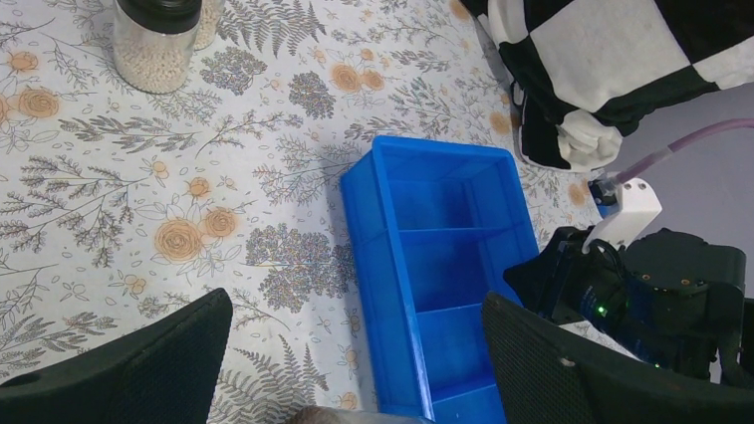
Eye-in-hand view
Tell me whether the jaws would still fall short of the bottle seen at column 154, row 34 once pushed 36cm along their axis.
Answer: No
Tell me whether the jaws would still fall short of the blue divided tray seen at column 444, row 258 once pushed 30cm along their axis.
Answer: No
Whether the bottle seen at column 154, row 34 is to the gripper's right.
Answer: No
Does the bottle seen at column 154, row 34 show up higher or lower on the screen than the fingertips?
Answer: Higher
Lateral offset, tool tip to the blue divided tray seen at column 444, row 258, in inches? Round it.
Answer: 4in to the right
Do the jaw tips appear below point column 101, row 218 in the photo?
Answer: Yes
